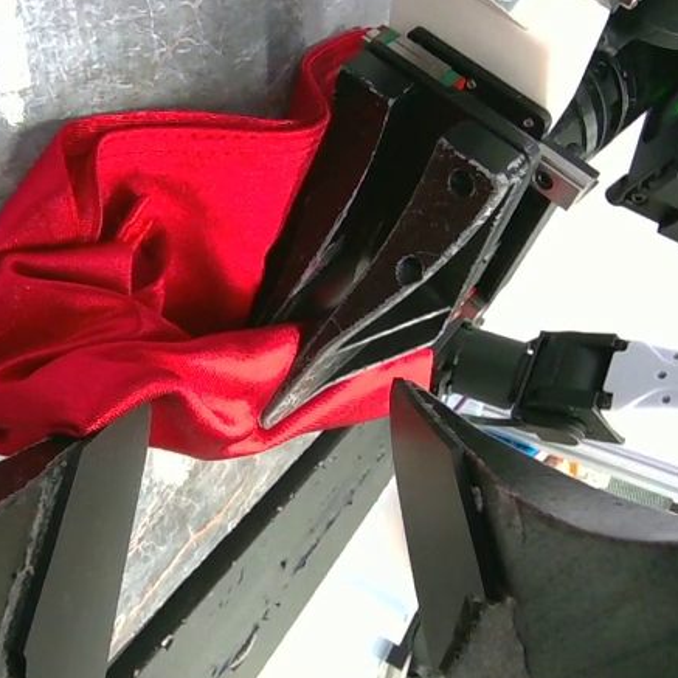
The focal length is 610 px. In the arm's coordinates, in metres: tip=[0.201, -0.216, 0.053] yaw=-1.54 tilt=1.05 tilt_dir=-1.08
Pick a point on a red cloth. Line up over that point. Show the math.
Red cloth: pixel (101, 301)
Going straight down, the gripper lands at: (202, 373)
Offset right in the image ≈ -0.017 m
Offset up in the image ≈ 0.024 m
Image right, in the arm's axes = (cos(yaw), sin(yaw)) = (cos(-1.54), sin(-1.54)) = (0.031, -1.000)
Image up, in the arm's axes = (-sin(yaw), cos(yaw)) = (1.000, 0.031)
Move = offset right × image right + offset up × image up = -0.017 × (0.031, -1.000) + 0.024 × (1.000, 0.031) = (0.023, 0.018) m
Target = tip + move = (0.201, -0.216) + (0.023, 0.018) = (0.224, -0.198) m
Length of the move = √(0.023² + 0.018²) = 0.029 m
Lined up before moving (within 0.02 m)? 0.029 ≥ 0.02, so no
